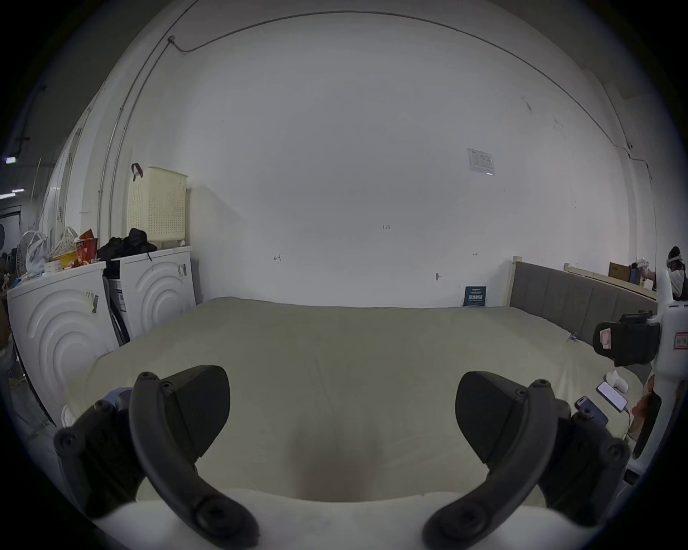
**whether the spot at pixel column 457, row 430 is farther from the viewer than the spot at pixel column 506, row 219
a. Yes b. No**
b.

**The spot at pixel column 493, row 179 or the spot at pixel column 362, row 387, farther from camera?
a. the spot at pixel column 362, row 387 b. the spot at pixel column 493, row 179**
b.

**Which of the spot at pixel column 233, row 327 and the spot at pixel column 420, row 183 is the camera farther from?
a. the spot at pixel column 420, row 183 b. the spot at pixel column 233, row 327**
a.

**Tell me the distance between the camera and the spot at pixel column 310, row 222.
a. 434.9 in b. 95.0 in c. 44.4 in d. 203.3 in**
c.

**What's the length of the vector from the spot at pixel column 362, row 387 to the spot at pixel column 310, row 222?
a. 18.1 in b. 35.8 in**
b.

**Determine the distance from the spot at pixel column 420, row 183 to the spot at pixel column 506, row 219.
a. 47.5 in b. 27.1 in c. 83.5 in**
b.

**Taking depth into account, what's the distance between the spot at pixel column 493, row 179 and the spot at pixel column 457, row 430?
a. 33.5 in b. 56.7 in**
b.

